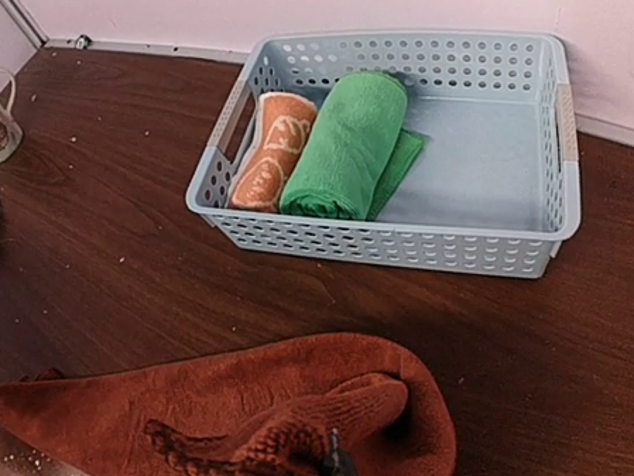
Prompt: Report the depth value at pixel (115, 414). [mm] Answer in a sentence.
Response: Pixel (115, 414) has a depth from the camera of 368 millimeters.

Prompt: In the actual world, pixel (9, 363) is how far from pixel (16, 463)? [mm] Answer in a sentence.
Response: The distance separating pixel (9, 363) and pixel (16, 463) is roughly 115 millimeters.

Prompt: camera to pixel (16, 463) distance pls
[mm] Answer in a sentence.
Response: Along the camera's viewing axis, pixel (16, 463) is 382 millimeters out.

Prompt: For this photo, is pixel (486, 137) or pixel (277, 462) closer to the camera? Answer in a sentence.
Response: Out of pixel (486, 137) and pixel (277, 462), closest to the camera is pixel (277, 462).

Prompt: Does pixel (9, 363) appear deeper in the image than pixel (133, 468)? Answer yes or no.
Response: yes

Prompt: Work out how far pixel (263, 211) is from the camera's viewpoint. [mm] Answer in a sentence.
Response: In this image, the depth of pixel (263, 211) is roughly 379 millimeters.

